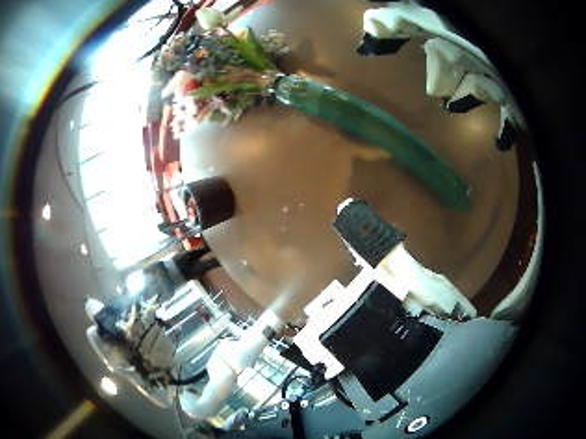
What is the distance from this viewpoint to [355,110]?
0.102 m

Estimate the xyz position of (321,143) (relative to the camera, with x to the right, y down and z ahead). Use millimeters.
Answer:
(38, -98, 166)

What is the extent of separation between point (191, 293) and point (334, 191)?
18.934 feet

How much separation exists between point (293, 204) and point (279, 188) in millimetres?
38

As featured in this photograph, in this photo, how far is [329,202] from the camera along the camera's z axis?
0.633 feet

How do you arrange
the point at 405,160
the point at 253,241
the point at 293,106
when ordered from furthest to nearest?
1. the point at 253,241
2. the point at 293,106
3. the point at 405,160

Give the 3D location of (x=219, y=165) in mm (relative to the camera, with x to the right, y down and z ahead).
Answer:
(-177, -131, 300)

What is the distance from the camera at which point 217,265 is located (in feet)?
5.117

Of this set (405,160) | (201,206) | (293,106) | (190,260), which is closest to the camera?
(405,160)

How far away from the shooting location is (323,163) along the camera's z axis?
0.176m

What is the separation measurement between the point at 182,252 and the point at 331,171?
1834 mm

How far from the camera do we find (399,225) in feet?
0.491

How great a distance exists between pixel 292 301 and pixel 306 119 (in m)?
0.400

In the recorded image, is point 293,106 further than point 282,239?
No

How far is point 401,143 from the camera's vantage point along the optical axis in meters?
0.098

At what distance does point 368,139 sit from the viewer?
0.382ft

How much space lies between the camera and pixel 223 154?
27.8 centimetres

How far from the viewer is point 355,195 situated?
0.557 ft

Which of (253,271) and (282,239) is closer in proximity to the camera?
(282,239)

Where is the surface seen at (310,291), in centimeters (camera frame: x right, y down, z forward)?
(4.0, 16.0, 28.8)

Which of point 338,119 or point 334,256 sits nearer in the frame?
point 338,119

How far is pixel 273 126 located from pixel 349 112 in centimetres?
12.7

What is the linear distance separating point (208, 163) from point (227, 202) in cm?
14.2
